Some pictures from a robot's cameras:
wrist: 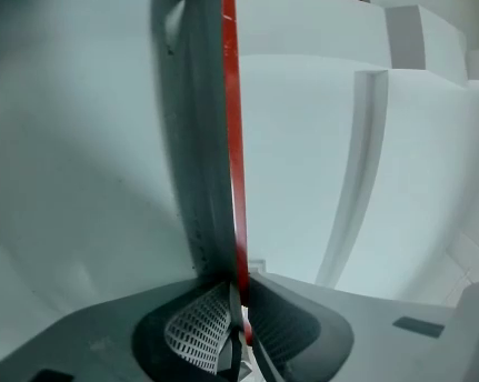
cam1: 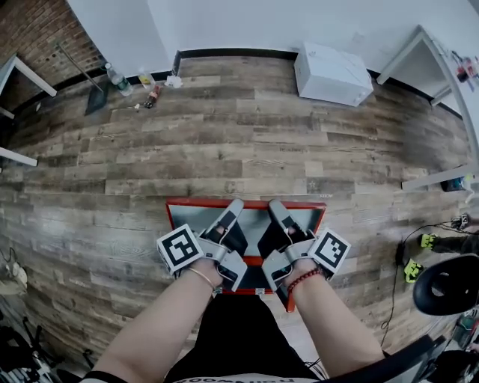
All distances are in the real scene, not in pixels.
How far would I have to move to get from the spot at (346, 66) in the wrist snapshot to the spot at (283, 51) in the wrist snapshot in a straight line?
Close to 15.6 in.
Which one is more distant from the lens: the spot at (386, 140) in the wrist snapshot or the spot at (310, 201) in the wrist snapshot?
The spot at (310, 201) in the wrist snapshot sits farther back.
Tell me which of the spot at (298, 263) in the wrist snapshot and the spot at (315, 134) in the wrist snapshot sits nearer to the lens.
The spot at (315, 134) in the wrist snapshot is nearer.
